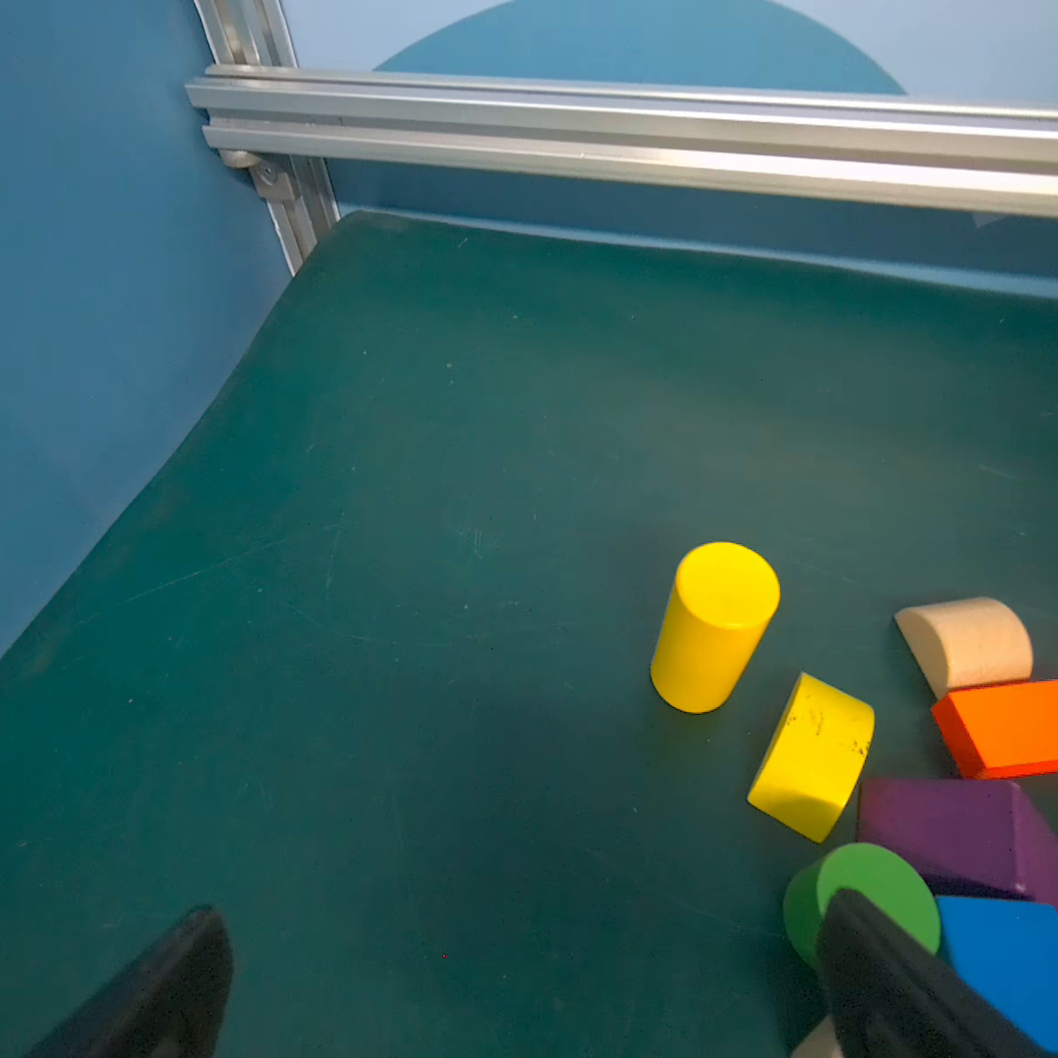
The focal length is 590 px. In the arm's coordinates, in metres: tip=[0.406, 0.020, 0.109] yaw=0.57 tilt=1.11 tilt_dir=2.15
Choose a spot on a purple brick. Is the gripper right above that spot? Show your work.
Purple brick: pixel (958, 833)
Spot straight below the gripper: (530, 974)
Offset right in the picture ≈ 0.123 m
Offset up in the picture ≈ 0.028 m
Picture right, in the arm's axes = (cos(yaw), sin(yaw)) = (cos(0.57), sin(0.57)) = (0.842, 0.540)
Picture up, in the arm's axes = (-sin(yaw), cos(yaw)) = (-0.540, 0.842)
Move = offset right × picture right + offset up × picture up = 0.123 × (0.842, 0.540) + 0.028 × (-0.540, 0.842) = (0.088, 0.090) m
Target = tip + move = (0.406, 0.020) + (0.088, 0.090) = (0.494, 0.110) m
Length of the move = √(0.088² + 0.090²) = 0.126 m
Lined up (within 0.02 m)? 0.126 ≥ 0.02, so no
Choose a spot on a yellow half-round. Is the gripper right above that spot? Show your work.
Yellow half-round: pixel (816, 755)
Spot straight below the gripper: (530, 974)
Offset right in the picture ≈ 0.092 m
Offset up in the picture ≈ 0.053 m
Picture right, in the arm's axes = (cos(yaw), sin(yaw)) = (cos(0.57), sin(0.57)) = (0.842, 0.540)
Picture up, in the arm's axes = (-sin(yaw), cos(yaw)) = (-0.540, 0.842)
Move = offset right × picture right + offset up × picture up = 0.092 × (0.842, 0.540) + 0.053 × (-0.540, 0.842) = (0.049, 0.094) m
Target = tip + move = (0.406, 0.020) + (0.049, 0.094) = (0.455, 0.114) m
Length of the move = √(0.049² + 0.094²) = 0.106 m
Lined up (within 0.02 m)? 0.106 ≥ 0.02, so no
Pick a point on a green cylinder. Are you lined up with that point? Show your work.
Green cylinder: pixel (883, 875)
Spot straight below the gripper: (530, 974)
Offset right in the picture ≈ 0.093 m
Offset up in the picture ≈ 0.016 m
Picture right, in the arm's axes = (cos(yaw), sin(yaw)) = (cos(0.57), sin(0.57)) = (0.842, 0.540)
Picture up, in the arm's axes = (-sin(yaw), cos(yaw)) = (-0.540, 0.842)
Move = offset right × picture right + offset up × picture up = 0.093 × (0.842, 0.540) + 0.016 × (-0.540, 0.842) = (0.070, 0.064) m
Target = tip + move = (0.406, 0.020) + (0.070, 0.064) = (0.476, 0.084) m
Length of the move = √(0.070² + 0.064²) = 0.095 m
Lined up (within 0.02 m)? 0.095 ≥ 0.02, so no
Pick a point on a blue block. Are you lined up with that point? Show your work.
Blue block: pixel (1004, 953)
Spot straight below the gripper: (530, 974)
Offset right in the picture ≈ 0.117 m
Offset up in the picture ≈ 0.000 m
Picture right, in the arm's axes = (cos(yaw), sin(yaw)) = (cos(0.57), sin(0.57)) = (0.842, 0.540)
Picture up, in the arm's axes = (-sin(yaw), cos(yaw)) = (-0.540, 0.842)
Move = offset right × picture right + offset up × picture up = 0.117 × (0.842, 0.540) + 0.000 × (-0.540, 0.842) = (0.099, 0.063) m
Target = tip + move = (0.406, 0.020) + (0.099, 0.063) = (0.505, 0.083) m
Length of the move = √(0.099² + 0.063²) = 0.117 m
Lined up (within 0.02 m)? 0.117 ≥ 0.02, so no
